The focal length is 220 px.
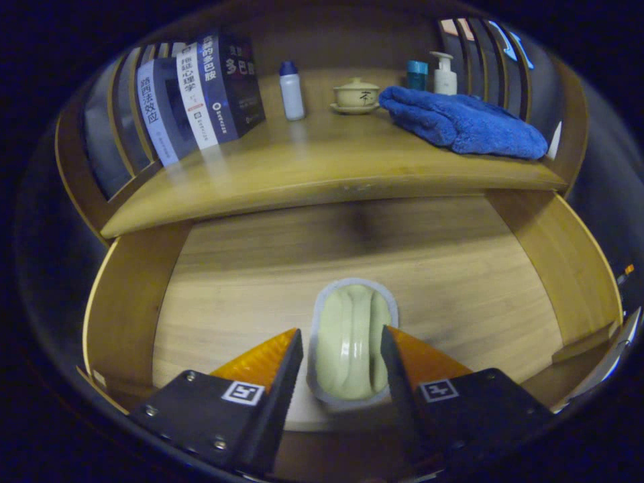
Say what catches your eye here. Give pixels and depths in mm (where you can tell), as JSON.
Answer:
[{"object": "pump bottle", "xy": [445, 74]}, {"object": "open drawer", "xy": [479, 268], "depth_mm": 205}, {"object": "small white bottle", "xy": [291, 90], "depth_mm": 256}, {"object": "blue towel", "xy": [466, 124], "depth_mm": 136}, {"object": "countertop", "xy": [312, 168], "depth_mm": 163}, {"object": "lidded cup", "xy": [356, 95], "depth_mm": 262}]

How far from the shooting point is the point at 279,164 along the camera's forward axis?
0.175 m

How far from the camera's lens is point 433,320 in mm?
171

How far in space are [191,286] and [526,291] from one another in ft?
1.346

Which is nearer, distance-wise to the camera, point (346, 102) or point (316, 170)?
point (316, 170)

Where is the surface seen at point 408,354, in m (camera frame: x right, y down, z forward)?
(0.044, 0.068, 0.094)

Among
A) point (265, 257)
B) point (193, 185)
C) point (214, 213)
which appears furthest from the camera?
point (265, 257)

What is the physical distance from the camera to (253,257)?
25.8 cm

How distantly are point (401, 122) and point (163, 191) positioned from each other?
28.0 centimetres

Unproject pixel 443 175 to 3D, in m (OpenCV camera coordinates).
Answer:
(0.092, -0.060, 0.143)

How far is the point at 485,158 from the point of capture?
0.545 feet

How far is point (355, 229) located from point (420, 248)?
0.085m

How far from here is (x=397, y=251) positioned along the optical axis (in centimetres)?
23.9

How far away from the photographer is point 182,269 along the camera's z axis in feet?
0.840

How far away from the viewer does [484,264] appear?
207mm

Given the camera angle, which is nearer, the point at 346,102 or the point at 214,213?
the point at 214,213

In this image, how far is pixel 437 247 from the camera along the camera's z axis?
23.6cm

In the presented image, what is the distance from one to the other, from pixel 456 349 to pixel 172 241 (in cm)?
36.7
